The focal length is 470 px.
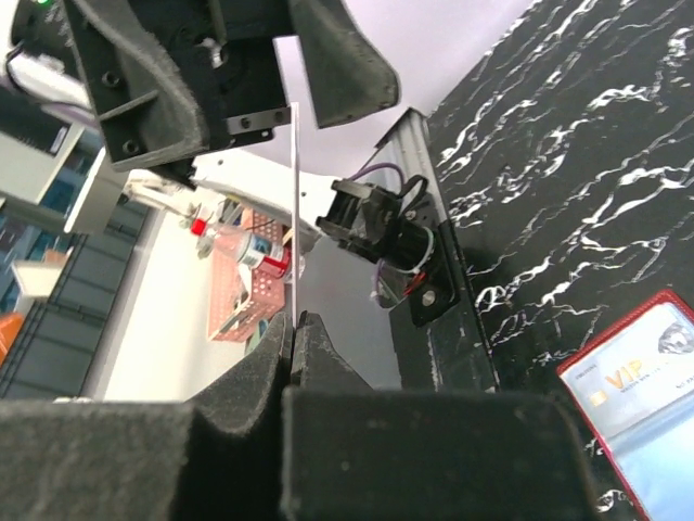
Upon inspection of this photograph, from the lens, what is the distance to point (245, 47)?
0.245 meters

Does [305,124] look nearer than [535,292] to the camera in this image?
No

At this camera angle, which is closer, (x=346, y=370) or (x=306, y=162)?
(x=346, y=370)

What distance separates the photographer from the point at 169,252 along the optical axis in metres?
2.528

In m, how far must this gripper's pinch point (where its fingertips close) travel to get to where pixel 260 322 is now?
0.803

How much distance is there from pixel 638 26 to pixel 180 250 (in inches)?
89.72

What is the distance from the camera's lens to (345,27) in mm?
210

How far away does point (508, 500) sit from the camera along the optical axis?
0.097 ft

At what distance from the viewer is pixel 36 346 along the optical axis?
79.49 inches

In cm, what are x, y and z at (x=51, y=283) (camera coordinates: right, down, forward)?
(-146.3, 11.5, 223.6)

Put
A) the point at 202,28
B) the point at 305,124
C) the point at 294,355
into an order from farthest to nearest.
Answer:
the point at 305,124 > the point at 202,28 > the point at 294,355

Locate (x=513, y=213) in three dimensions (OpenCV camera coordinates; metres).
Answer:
(0.179, -0.051, 0.517)

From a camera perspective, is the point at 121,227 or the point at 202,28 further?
the point at 121,227

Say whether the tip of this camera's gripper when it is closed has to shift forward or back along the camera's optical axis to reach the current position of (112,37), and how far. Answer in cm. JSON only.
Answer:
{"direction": "forward", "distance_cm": 2.8}

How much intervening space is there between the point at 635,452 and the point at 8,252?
3110mm

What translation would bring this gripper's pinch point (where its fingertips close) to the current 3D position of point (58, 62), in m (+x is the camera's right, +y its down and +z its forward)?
(-0.154, -0.135, 0.117)

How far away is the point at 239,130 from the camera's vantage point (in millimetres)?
246

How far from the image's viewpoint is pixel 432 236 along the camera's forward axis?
1.956 ft

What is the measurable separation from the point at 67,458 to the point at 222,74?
24.5 cm

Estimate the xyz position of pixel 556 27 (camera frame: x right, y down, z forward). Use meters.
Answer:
(0.254, -0.282, 0.582)

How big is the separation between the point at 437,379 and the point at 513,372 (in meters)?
0.096

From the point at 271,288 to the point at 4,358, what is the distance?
1.688 m

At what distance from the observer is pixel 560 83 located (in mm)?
538

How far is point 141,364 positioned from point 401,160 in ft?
5.850

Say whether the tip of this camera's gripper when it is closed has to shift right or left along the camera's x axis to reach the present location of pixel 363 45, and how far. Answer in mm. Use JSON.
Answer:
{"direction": "right", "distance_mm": 23}

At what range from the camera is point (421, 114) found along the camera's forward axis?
2.579ft

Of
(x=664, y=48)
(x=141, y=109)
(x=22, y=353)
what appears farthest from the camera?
(x=22, y=353)
